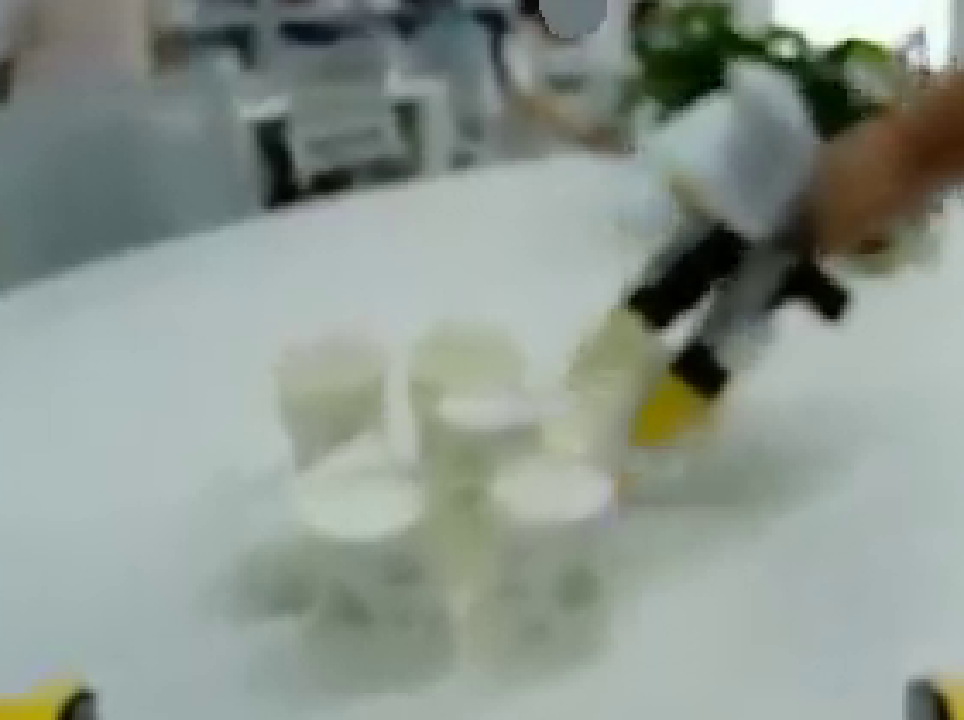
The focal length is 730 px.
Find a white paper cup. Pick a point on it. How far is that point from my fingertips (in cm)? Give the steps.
Where the fingertips would meet: pixel (466, 666), depth ≈ 12.4 cm
White paper cup: pixel (327, 378), depth ≈ 40.5 cm
Forward = object depth - fingertip depth = 40.5 - 12.4 = 28.1 cm
Right of the fingertips ≈ -8.3 cm
Down from the fingertips ≈ -5.3 cm
Straight-line distance = √(forward² + right² + down²) = √(28.1² + (-8.3)² + (-5.3)²) = 29.8 cm
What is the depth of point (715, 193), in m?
0.335
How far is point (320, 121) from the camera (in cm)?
279.6
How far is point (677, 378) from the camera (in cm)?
37.2
